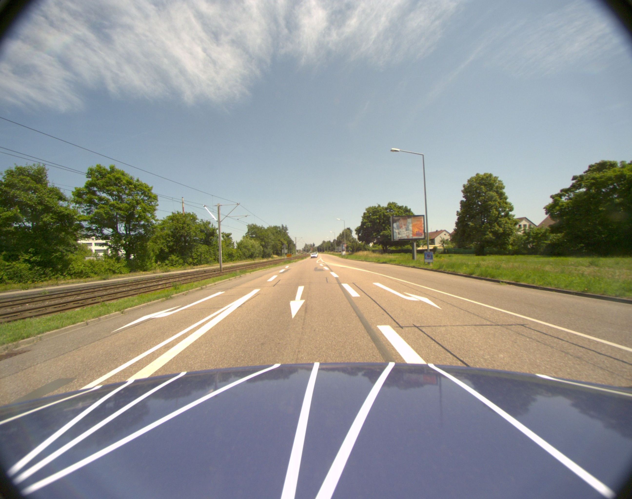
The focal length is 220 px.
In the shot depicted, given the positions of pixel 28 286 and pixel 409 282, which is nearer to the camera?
pixel 409 282

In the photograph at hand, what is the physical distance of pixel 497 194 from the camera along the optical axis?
123ft

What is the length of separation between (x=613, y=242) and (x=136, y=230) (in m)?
61.3

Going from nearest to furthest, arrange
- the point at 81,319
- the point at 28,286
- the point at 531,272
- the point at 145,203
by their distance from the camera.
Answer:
the point at 81,319 < the point at 531,272 < the point at 28,286 < the point at 145,203

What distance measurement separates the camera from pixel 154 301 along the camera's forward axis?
843 cm

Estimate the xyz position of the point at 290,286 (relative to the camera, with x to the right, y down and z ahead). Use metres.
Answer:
(-1.38, 1.74, 11.29)

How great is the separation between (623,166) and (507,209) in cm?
1418

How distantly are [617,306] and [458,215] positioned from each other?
39.6 m

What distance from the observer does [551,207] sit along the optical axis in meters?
27.4

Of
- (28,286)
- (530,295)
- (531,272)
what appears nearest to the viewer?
(530,295)

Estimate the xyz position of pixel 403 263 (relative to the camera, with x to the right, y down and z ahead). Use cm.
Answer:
(853, 119, 2192)

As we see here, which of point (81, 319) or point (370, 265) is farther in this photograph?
point (370, 265)

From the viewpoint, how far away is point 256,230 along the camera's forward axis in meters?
72.0

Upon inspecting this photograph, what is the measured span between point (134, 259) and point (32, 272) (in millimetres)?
9183

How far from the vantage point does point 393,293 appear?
28.3ft

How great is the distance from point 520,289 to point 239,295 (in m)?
11.7

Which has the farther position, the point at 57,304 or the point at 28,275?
the point at 28,275

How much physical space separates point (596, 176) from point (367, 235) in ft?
137

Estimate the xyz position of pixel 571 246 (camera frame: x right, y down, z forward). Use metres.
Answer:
(37.87, -0.84, 32.99)

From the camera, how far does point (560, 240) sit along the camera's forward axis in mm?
33300

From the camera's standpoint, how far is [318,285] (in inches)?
441

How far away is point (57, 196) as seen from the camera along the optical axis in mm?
18296

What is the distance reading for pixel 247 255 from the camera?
2334 inches
